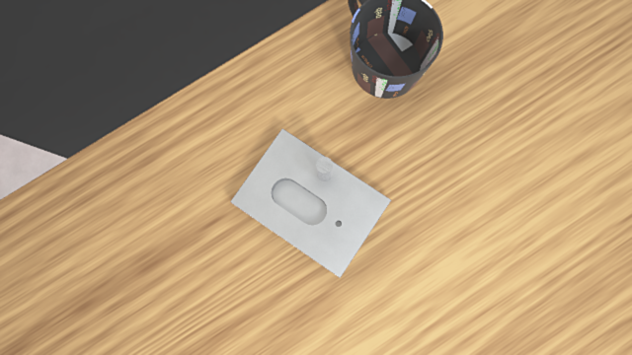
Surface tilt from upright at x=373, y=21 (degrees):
4
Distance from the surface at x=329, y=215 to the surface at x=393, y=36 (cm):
21
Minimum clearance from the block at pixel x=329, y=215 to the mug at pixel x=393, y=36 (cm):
9
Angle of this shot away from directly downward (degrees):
9
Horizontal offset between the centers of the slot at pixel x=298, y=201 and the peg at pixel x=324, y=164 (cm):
4
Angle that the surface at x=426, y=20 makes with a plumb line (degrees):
4
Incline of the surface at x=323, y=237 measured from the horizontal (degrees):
0
